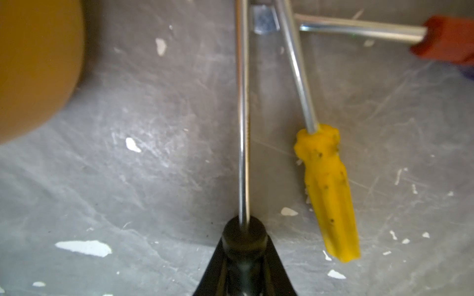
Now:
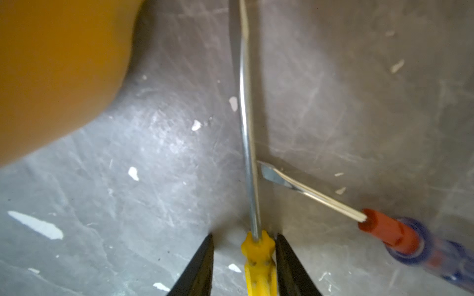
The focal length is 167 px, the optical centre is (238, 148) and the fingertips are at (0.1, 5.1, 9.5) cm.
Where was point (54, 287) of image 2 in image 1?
out of view
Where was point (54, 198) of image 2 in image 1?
[82, 211]
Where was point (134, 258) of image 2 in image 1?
[183, 245]
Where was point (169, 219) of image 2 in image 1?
[193, 183]
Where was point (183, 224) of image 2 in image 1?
[209, 182]
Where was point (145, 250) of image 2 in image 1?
[189, 231]
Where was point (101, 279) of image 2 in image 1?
[166, 280]
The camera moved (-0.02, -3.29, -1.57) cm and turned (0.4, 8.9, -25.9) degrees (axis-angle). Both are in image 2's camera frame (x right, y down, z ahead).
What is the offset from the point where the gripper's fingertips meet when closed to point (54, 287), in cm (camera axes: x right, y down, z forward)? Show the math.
In image 1: out of view, so can't triangulate
Depth by eye ≈ 11.4 cm
Right of the camera ≈ -12.7 cm
Down from the camera ≈ 8.9 cm
Offset = (right, down, depth) - fingertips = (-12.7, 8.9, 11.4) - (0.1, 5.1, 9.5) = (-12.8, 3.8, 1.9) cm
Would closing now pinch that exact spot? no
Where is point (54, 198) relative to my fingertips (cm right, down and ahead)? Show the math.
In image 1: (82, 211)
Lens distortion: small
With the camera's turn undone = (82, 211) rotated by (-0.4, -8.9, 25.9) degrees = (9, 129)
Parallax in y = 129 - 198 = -69 px
Pixels from centre = 129 - 148 = -19 px
Depth = (focal length * move down - pixels from centre * move ahead) / parallax = (167 * (-3.29) - (-19) * (-1.57)) / (-69) = (-549.43 - 29.83) / (-69) = -579.26 / (-69) = 8.4 cm
Right of the camera = (x - centre x) * depth / focal length = (54 - 238) * 8.4 / 167 = -9.3 cm
Down from the camera = (y - centre y) * depth / focal length = (198 - 148) * 8.4 / 167 = 2.5 cm
Offset = (right, down, depth) - fingertips = (-9.3, 2.5, 8.4) - (0.1, 5.1, 9.5) = (-9.4, -2.6, -1.1) cm
Would closing now pinch that exact spot? no
